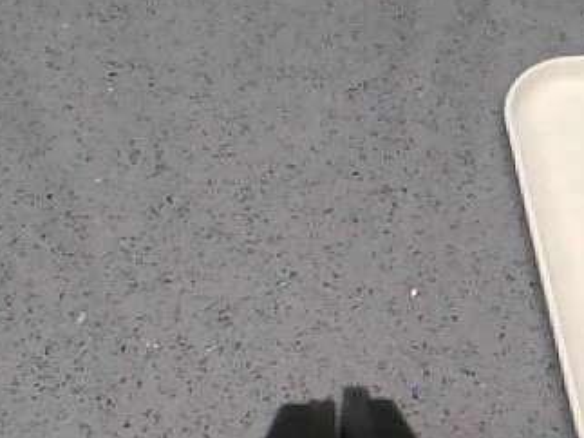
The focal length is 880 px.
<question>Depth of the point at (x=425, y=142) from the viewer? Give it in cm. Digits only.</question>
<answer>42.7</answer>
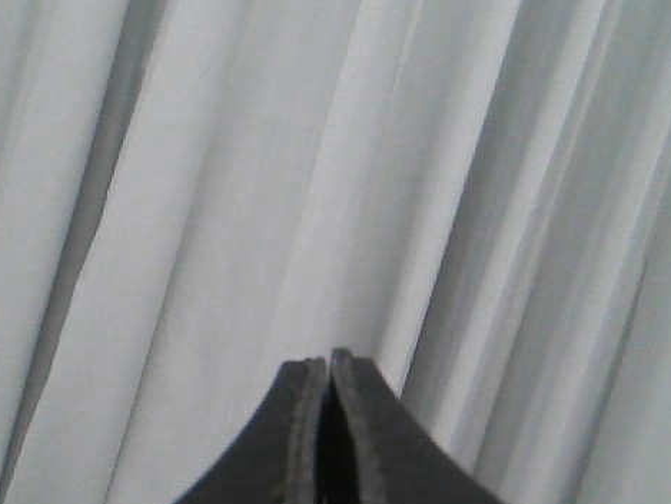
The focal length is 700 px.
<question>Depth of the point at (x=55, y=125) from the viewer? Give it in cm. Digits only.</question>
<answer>63.7</answer>
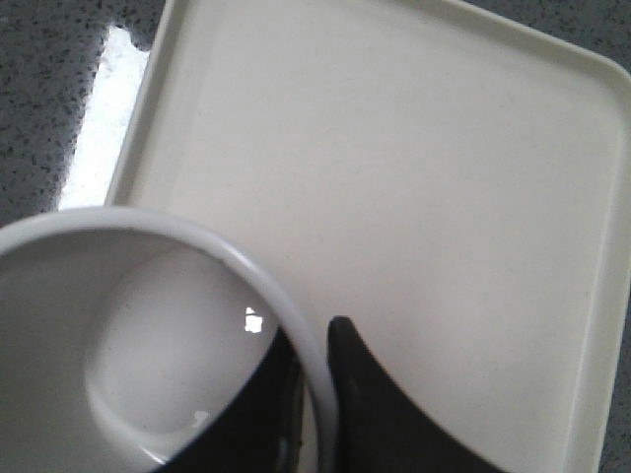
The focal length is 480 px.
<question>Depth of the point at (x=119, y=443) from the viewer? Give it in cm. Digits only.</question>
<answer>14.7</answer>
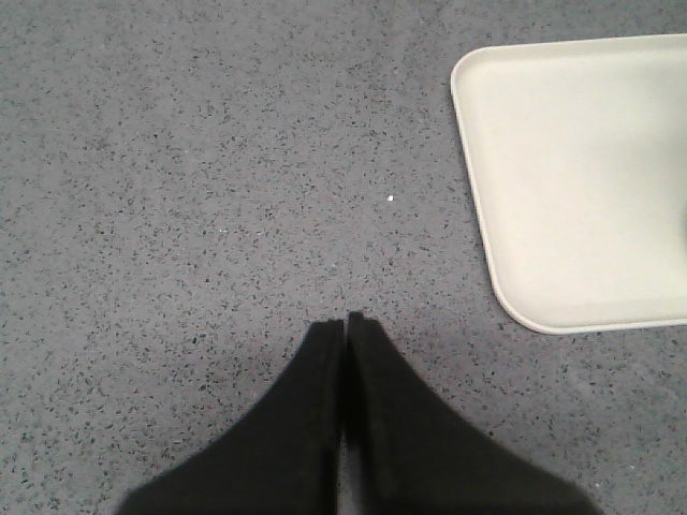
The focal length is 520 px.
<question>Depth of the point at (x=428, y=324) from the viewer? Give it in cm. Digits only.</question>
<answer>31.7</answer>
